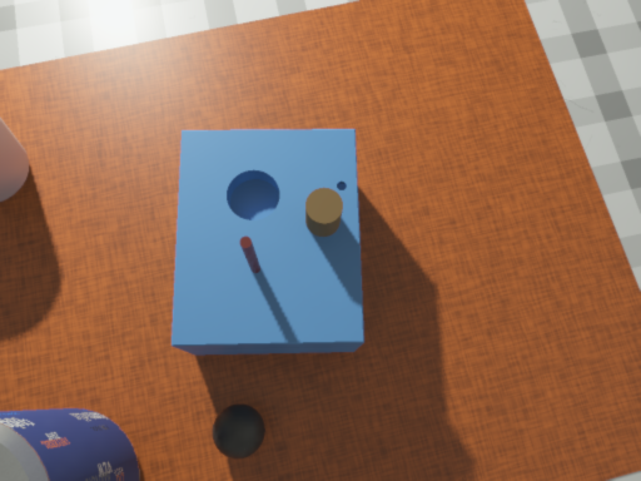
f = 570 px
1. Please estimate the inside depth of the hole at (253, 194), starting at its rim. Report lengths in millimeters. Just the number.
12
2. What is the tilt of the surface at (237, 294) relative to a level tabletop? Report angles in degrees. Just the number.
0
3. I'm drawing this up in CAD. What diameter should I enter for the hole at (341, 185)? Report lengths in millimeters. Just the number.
5
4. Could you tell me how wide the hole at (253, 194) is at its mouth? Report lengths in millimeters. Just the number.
26
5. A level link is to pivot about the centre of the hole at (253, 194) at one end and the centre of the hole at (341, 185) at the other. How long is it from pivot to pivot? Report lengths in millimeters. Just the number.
43
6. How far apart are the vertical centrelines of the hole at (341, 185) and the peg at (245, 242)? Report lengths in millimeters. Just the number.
58
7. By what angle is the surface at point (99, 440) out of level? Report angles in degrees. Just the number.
90
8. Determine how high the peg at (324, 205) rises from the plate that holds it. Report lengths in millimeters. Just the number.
22
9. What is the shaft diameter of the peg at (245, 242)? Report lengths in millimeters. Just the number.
5
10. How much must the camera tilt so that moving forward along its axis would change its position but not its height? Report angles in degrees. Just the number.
74
